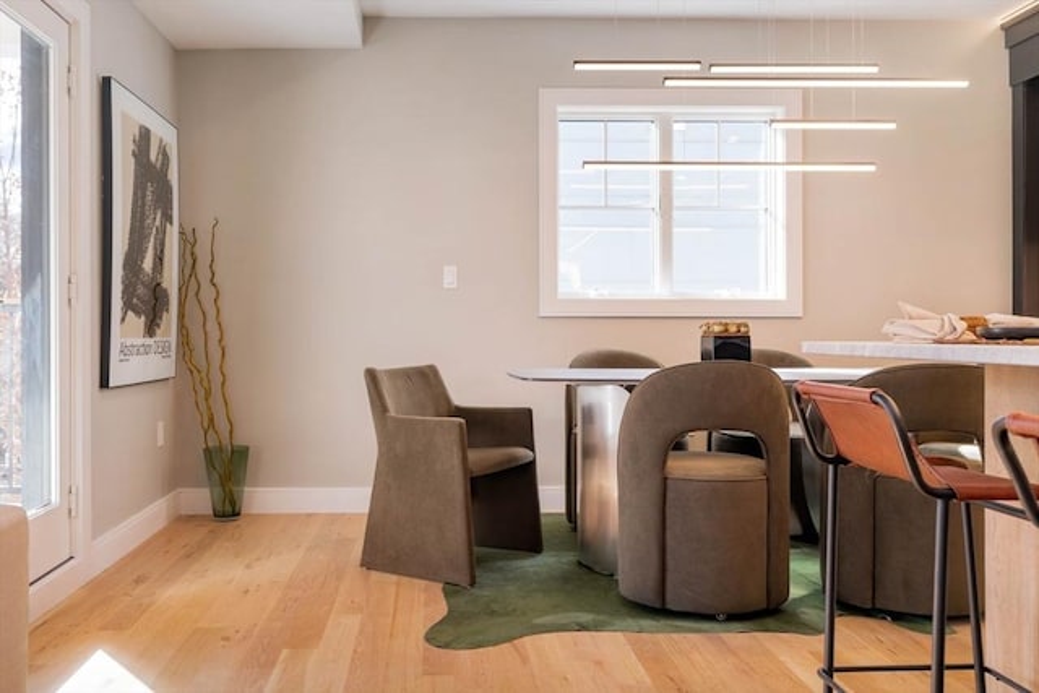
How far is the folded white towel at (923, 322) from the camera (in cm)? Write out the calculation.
Edge pixels: (889, 319), (975, 339)
Actual size ≈ 17.9 cm
Apparent size = √((975 − 889)² + (339 − 319)²) = 88 px
Focal length ≈ 890 px
Depth = focal length × actual size ÷ apparent size = 890 × 17.9 ÷ 88 = 181.0 cm
